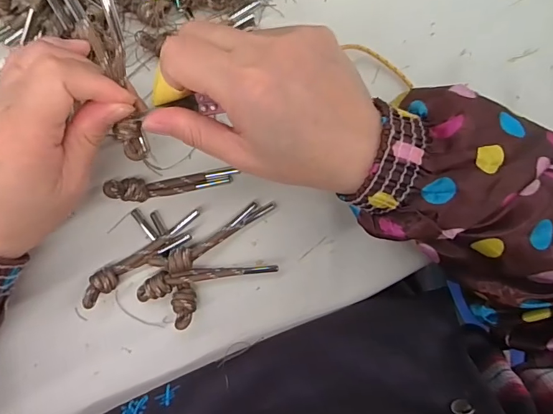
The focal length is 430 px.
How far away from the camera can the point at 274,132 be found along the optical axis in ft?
0.641

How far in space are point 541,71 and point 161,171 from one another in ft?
0.970

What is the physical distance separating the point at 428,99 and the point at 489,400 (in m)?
0.170

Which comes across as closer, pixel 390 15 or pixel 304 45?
pixel 304 45

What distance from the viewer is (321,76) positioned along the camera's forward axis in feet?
0.661

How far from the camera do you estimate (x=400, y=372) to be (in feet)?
0.855

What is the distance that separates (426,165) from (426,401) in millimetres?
135

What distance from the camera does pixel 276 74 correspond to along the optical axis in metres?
0.188

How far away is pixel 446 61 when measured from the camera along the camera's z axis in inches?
12.52

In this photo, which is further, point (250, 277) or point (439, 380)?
point (250, 277)

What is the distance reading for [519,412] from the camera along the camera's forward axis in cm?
23.0

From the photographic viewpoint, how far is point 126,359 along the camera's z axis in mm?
294

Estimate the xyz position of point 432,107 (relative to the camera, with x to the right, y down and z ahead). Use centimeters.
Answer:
(8.7, -5.5, 23.8)

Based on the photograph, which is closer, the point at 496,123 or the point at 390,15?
the point at 496,123

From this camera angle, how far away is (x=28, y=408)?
28.7 cm

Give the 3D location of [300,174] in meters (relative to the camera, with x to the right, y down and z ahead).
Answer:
(0.012, -0.016, 0.213)

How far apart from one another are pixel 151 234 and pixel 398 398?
18.6 cm

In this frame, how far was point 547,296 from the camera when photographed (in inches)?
10.34

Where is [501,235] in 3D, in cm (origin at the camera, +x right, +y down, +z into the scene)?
(12.4, 1.6, 23.6)

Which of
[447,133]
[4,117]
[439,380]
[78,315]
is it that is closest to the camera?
[4,117]

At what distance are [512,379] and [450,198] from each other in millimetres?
124

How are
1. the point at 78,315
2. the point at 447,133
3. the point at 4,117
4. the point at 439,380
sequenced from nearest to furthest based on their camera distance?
the point at 4,117
the point at 447,133
the point at 439,380
the point at 78,315

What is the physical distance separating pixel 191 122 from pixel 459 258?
7.02 inches
